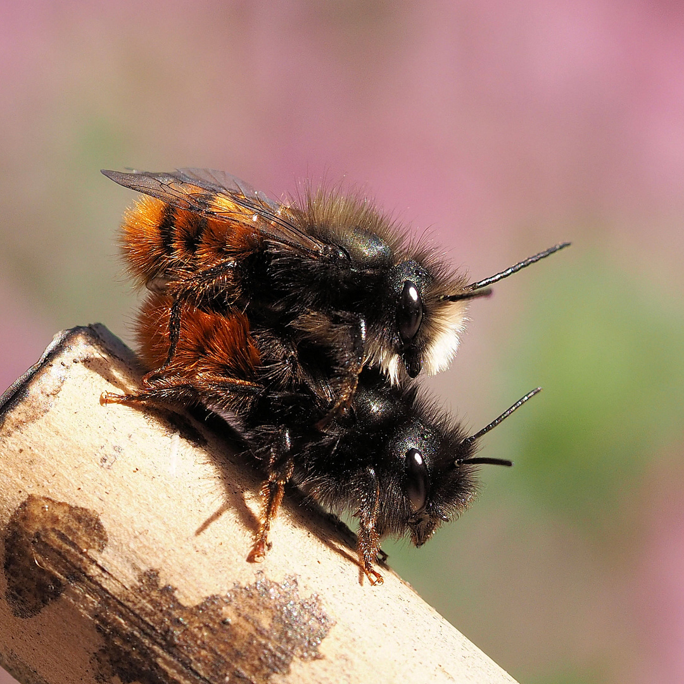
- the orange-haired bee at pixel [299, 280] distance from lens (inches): 1.4
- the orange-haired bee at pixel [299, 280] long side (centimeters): 1.1
